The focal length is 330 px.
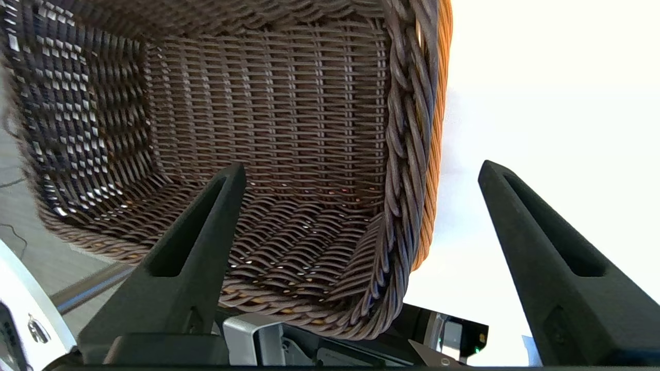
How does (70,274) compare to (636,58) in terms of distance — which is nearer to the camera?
(636,58)

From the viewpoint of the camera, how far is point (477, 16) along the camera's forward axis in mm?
295

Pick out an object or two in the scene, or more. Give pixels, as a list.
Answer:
- orange basket [435, 154]

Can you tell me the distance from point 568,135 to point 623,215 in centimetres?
8.3

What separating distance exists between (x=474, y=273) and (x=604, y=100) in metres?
0.195

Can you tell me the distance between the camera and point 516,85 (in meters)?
0.296

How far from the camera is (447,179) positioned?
34.3cm

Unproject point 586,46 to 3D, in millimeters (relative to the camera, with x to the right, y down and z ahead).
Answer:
(206, -113, 267)

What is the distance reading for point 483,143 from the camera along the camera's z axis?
0.321 meters

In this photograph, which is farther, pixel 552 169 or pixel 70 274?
pixel 70 274

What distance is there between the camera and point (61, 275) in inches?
80.89

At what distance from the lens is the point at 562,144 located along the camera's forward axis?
293 mm

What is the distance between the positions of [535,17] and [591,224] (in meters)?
0.188

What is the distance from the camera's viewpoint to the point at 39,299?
0.639 meters

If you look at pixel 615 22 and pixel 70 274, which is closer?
pixel 615 22

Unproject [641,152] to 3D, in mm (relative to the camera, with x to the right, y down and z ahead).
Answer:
(253, -27, 270)

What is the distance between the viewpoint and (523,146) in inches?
12.05

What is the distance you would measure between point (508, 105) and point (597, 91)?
6.5cm
